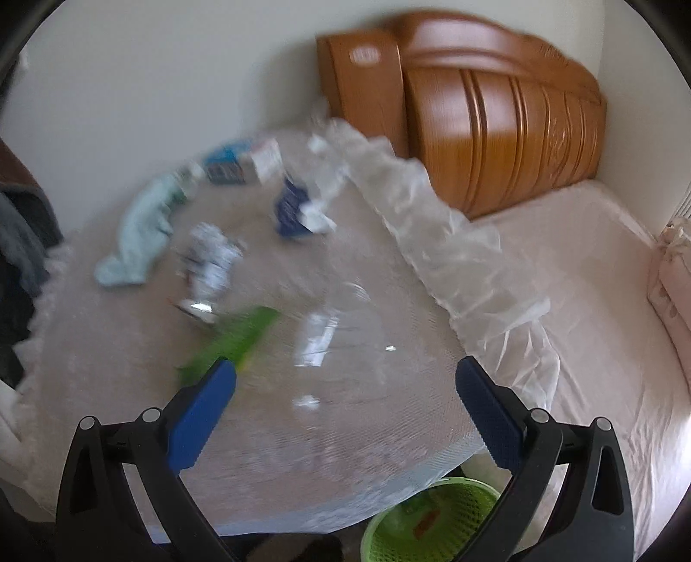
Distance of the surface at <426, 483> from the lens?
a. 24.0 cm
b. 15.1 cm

b

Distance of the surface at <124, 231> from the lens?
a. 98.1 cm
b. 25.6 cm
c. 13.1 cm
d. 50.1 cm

b

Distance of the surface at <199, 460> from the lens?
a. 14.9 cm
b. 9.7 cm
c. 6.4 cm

a

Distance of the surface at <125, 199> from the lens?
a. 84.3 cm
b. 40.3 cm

b

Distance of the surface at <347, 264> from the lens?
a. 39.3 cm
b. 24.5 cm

b

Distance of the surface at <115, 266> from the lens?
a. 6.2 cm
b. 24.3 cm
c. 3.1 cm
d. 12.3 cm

b

